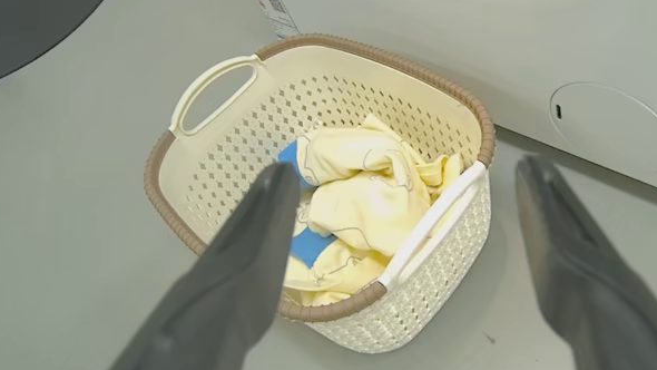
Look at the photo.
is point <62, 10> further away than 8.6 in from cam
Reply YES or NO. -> YES
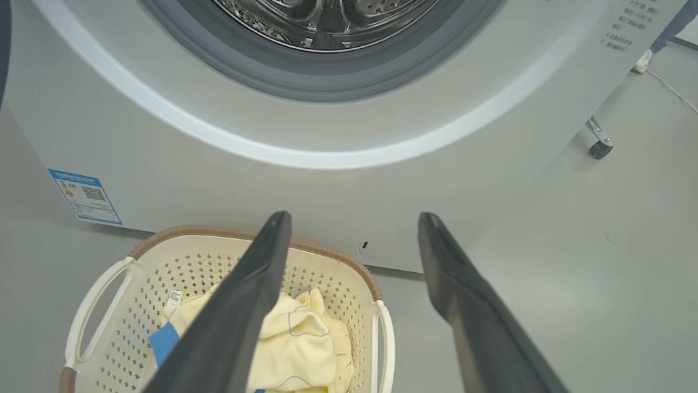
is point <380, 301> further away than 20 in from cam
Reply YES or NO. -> NO
